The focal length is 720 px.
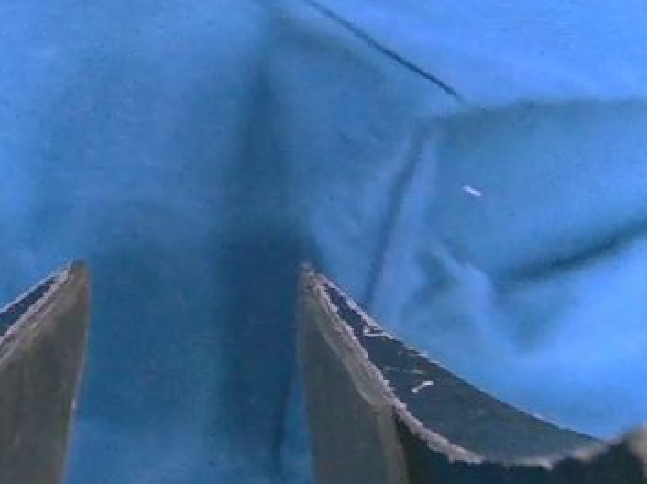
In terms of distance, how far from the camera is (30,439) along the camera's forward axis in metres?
0.104

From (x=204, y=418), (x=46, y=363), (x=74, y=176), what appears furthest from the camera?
(x=204, y=418)

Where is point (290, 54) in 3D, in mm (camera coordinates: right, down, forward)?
(-7, -42, 161)

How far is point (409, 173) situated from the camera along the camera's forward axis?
0.585 ft

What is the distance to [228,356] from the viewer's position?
0.174m

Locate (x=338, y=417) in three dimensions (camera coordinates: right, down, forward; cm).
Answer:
(0.2, 2.5, 10.6)

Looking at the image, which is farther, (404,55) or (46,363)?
(404,55)

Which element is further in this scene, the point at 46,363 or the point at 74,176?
the point at 74,176

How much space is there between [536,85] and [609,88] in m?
0.022

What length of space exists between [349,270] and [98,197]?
63 mm

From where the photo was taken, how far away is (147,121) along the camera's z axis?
154 mm

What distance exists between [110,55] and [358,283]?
8.0 cm

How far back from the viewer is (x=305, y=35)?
0.526 feet

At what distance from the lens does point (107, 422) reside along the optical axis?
0.165 meters

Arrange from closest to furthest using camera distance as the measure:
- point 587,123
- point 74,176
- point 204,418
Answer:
point 74,176 → point 204,418 → point 587,123

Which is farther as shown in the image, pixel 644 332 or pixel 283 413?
pixel 644 332

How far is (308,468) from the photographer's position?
183 millimetres

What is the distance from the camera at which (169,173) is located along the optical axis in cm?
15.8

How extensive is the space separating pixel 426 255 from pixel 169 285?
6.5cm

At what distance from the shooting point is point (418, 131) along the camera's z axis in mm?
176

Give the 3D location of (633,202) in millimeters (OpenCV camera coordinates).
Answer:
(83, -11, 206)

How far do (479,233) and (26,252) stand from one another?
0.112 m

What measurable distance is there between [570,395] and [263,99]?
4.63 inches
